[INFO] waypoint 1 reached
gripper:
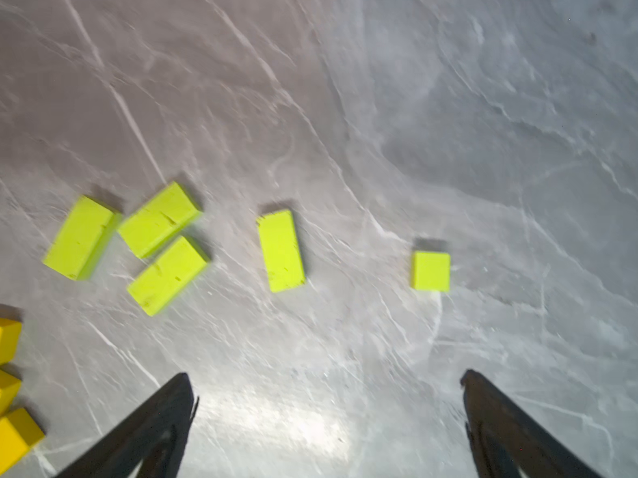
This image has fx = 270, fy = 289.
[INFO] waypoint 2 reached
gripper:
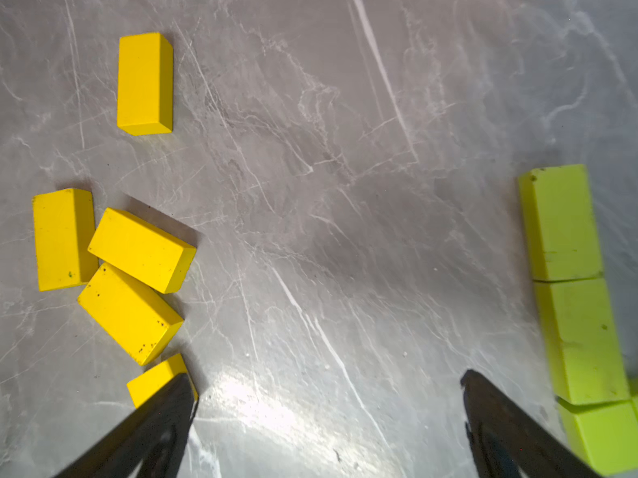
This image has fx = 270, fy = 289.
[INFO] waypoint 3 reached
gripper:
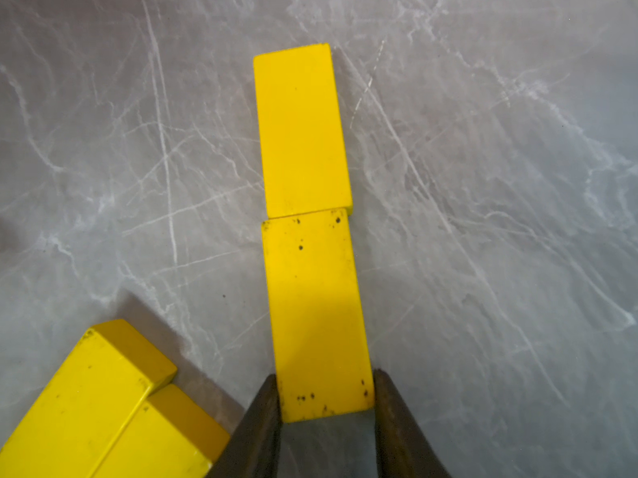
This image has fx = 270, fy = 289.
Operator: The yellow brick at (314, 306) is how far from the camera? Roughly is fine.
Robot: 9 cm
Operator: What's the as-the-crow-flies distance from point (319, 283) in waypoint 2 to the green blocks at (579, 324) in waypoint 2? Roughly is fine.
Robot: 15 cm
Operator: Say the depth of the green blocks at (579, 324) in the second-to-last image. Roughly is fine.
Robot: 15 cm
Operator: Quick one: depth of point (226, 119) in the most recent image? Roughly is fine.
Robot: 12 cm
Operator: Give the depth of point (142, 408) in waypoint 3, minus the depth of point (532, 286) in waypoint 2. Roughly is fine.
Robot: -7 cm
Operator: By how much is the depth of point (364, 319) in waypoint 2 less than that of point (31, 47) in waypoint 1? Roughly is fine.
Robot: 8 cm
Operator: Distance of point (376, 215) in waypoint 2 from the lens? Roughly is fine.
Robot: 18 cm
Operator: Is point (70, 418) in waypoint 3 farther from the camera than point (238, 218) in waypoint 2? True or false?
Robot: False
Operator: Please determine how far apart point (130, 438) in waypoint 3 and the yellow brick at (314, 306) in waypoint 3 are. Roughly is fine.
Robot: 7 cm
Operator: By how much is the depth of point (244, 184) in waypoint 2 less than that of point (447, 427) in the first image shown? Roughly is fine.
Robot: 5 cm
